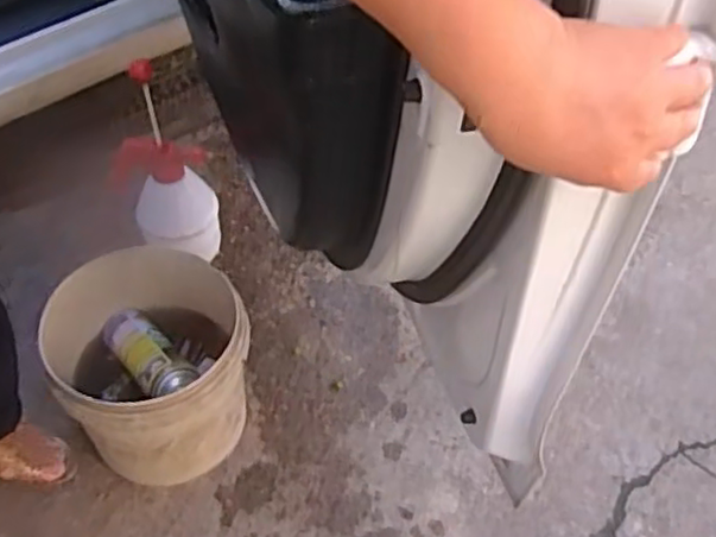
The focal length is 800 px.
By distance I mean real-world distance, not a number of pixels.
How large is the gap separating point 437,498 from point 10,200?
883mm

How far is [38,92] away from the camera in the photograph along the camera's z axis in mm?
1230

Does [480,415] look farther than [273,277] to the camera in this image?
No

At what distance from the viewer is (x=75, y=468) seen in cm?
110.9

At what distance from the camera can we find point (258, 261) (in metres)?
1.399

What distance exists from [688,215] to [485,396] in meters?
0.909

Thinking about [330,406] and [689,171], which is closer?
[330,406]

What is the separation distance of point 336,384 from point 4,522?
50.7 centimetres

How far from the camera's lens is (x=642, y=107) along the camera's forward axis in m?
0.382

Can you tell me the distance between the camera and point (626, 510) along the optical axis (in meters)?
1.093

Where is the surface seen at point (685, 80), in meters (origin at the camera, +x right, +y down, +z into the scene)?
(0.166, -0.095, 0.407)

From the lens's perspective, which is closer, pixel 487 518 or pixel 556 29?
pixel 556 29

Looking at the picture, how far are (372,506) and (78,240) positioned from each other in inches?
28.02

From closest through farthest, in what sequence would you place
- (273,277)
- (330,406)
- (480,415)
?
(480,415) < (330,406) < (273,277)

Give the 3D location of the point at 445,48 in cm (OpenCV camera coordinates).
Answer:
(3.8, -9.5, 34.3)

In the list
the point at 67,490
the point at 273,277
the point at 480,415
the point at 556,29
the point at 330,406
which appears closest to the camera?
the point at 556,29

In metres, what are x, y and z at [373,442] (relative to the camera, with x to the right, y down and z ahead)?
(0.023, 0.257, 1.175)

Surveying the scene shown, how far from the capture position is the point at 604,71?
1.223 feet

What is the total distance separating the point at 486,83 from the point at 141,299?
0.828m

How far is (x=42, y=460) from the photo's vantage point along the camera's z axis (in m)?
1.072

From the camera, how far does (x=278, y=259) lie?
140.5 centimetres

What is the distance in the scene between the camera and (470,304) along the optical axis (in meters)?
0.735

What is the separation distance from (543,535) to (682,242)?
62.2 centimetres
